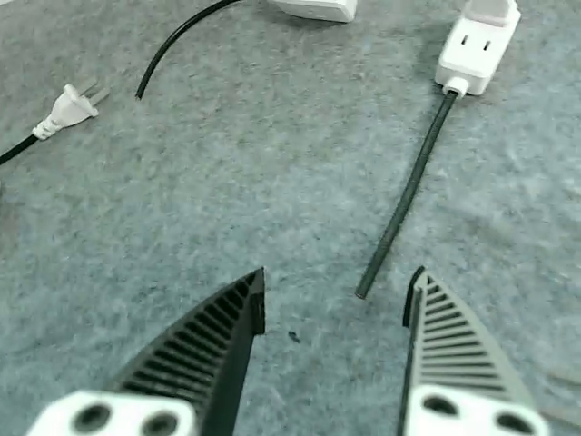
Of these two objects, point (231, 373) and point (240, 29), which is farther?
point (240, 29)

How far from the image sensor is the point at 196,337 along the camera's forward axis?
0.309 feet

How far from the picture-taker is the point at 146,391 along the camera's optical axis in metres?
0.080

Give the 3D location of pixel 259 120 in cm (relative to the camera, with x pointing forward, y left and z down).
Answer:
(23.9, 1.4, -5.4)

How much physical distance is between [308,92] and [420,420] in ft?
0.657

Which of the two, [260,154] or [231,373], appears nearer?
[231,373]

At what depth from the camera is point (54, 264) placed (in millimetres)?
228

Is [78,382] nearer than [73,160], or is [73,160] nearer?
[78,382]

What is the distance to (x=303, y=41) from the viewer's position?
0.844ft

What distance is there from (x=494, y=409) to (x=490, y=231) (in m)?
0.140

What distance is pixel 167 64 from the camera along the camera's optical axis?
26.9 cm

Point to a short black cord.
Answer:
(403, 196)

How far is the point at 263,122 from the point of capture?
0.780ft

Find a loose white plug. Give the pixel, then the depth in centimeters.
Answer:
[66, 109], 25.7 centimeters

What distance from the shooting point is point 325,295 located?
0.651 ft

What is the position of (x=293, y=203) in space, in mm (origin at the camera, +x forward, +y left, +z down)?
(216, -6, -6)

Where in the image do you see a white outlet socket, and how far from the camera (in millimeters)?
(477, 41), 218 millimeters

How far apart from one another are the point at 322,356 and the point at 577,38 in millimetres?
218

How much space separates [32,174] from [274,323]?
178 millimetres

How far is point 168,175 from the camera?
23.7 centimetres
